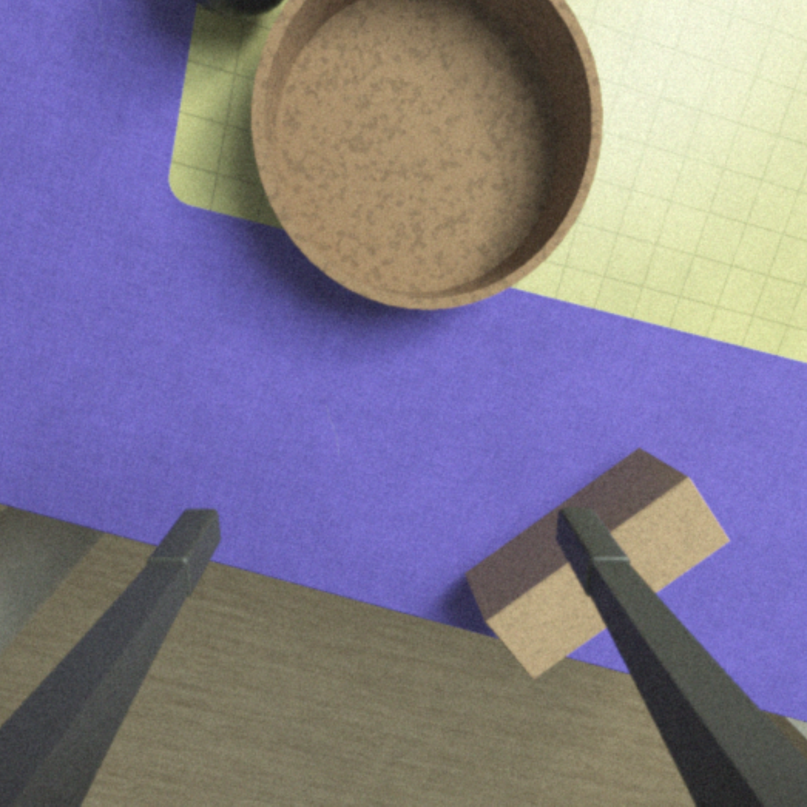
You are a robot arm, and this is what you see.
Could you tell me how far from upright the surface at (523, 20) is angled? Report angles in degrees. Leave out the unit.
3
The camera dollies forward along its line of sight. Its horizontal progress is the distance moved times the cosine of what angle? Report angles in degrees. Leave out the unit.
73
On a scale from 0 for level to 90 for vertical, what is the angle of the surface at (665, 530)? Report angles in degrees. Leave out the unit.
0
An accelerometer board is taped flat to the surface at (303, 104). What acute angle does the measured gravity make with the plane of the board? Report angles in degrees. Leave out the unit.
90
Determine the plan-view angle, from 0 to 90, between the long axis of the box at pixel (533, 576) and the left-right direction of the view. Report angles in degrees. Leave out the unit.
36
